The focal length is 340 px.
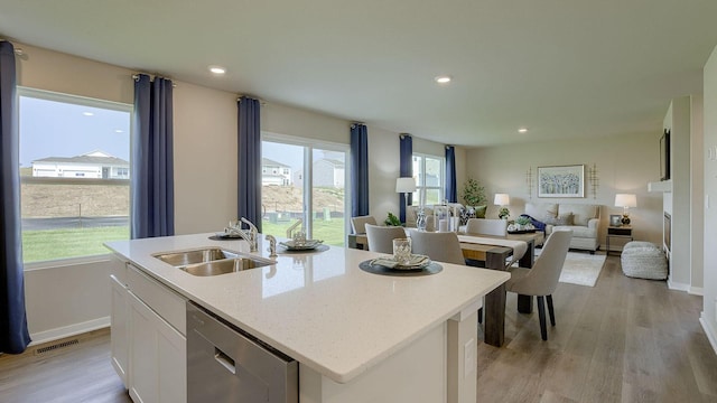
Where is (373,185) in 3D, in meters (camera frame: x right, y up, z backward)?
(0.27, 0.29, -5.96)

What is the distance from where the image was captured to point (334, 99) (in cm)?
419

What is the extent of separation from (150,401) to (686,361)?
11.5ft

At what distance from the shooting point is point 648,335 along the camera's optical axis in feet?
9.49

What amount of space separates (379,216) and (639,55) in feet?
13.4

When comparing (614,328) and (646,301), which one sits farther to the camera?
(646,301)

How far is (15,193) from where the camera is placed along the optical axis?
8.54ft

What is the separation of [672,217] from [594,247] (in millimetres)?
2457

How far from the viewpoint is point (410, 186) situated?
602 centimetres

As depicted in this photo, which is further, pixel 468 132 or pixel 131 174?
pixel 468 132

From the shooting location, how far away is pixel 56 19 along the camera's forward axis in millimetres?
2297

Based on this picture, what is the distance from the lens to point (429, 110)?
4.76m

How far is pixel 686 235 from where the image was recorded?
4.05m

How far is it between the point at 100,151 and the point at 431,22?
10.5 ft

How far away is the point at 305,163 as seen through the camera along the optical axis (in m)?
4.93

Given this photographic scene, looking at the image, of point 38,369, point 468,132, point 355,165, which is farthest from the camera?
point 468,132

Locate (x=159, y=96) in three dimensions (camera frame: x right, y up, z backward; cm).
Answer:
(-196, 103, -330)

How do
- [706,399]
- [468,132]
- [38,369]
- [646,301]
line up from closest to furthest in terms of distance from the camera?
[706,399] < [38,369] < [646,301] < [468,132]

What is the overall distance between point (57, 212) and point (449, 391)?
11.7 ft

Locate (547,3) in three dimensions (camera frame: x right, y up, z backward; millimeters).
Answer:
(1167, 1223, -2072)

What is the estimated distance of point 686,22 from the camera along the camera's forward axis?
2309 mm

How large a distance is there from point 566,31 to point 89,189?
14.0ft
